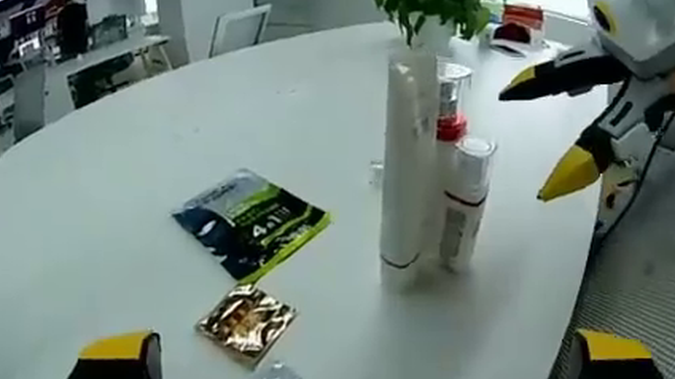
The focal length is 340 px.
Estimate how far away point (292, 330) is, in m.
0.237
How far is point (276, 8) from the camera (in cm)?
318.4
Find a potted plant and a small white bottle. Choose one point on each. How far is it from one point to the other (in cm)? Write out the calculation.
Potted plant: pixel (433, 3), depth: about 91.1 cm
Small white bottle: pixel (465, 193), depth: about 23.4 cm
Gap across the image: about 57.6 cm
Depth gap = 91.1 - 23.4 = 67.7 cm
Straight-line distance = sqrt(gap across the image^2 + depth gap^2) = sqrt(57.6^2 + 67.7^2) = 88.9 cm
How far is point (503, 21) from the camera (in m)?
1.416
